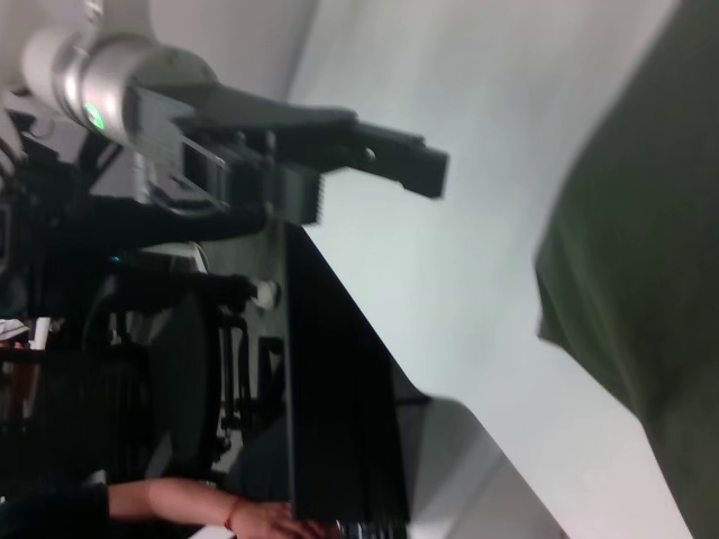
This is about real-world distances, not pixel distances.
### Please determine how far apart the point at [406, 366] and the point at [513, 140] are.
Best guess: 6.6 inches.

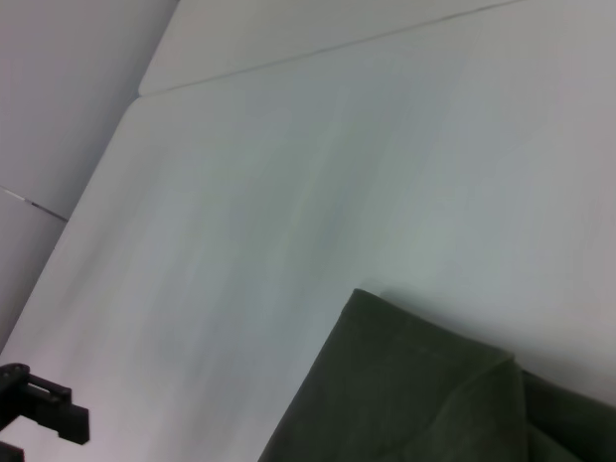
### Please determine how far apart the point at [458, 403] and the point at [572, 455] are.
Best guess: 2.5 inches.

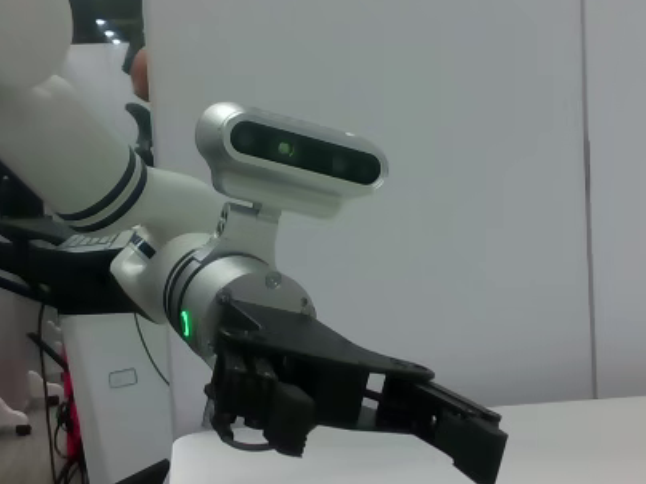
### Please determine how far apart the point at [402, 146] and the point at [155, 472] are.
Best guess: 14.7 inches.

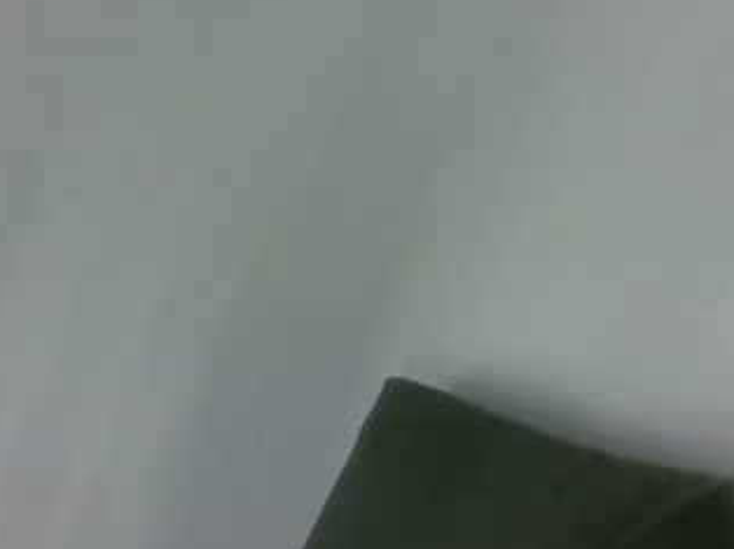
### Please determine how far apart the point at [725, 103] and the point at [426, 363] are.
Best guess: 4.7 inches.

